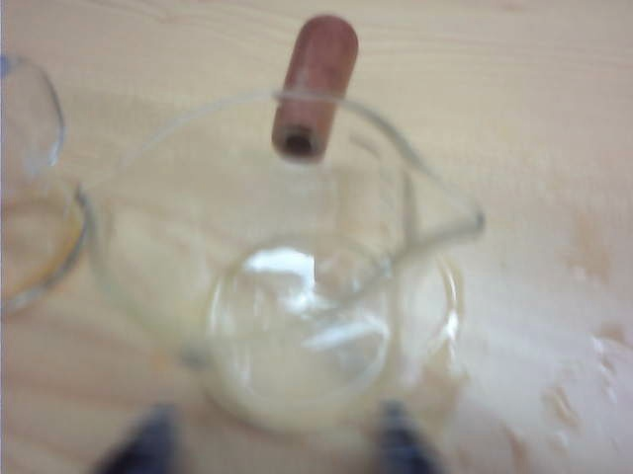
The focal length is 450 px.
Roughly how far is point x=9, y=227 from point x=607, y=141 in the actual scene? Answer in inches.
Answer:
Estimated: 7.9 inches.
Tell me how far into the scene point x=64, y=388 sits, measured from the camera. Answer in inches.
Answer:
It's roughly 4.7 inches from the lens.
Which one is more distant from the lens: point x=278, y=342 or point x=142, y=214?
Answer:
Point x=142, y=214, it's more distant.
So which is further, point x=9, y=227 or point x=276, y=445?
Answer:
I think point x=9, y=227.
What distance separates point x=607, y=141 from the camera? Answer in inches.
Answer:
Looks like 5.7 inches.
